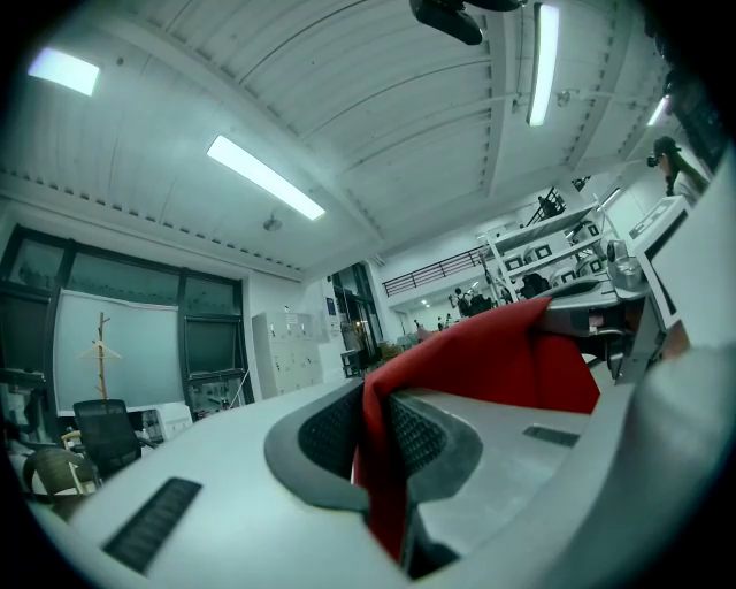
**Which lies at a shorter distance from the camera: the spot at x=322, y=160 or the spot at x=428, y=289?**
spot at x=322, y=160

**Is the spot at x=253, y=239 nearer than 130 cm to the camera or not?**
nope

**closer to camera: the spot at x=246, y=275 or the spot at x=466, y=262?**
spot at x=246, y=275

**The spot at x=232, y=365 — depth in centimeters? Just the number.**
219

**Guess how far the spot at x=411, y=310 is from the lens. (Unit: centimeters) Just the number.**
625

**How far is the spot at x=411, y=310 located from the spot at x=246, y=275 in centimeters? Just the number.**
527

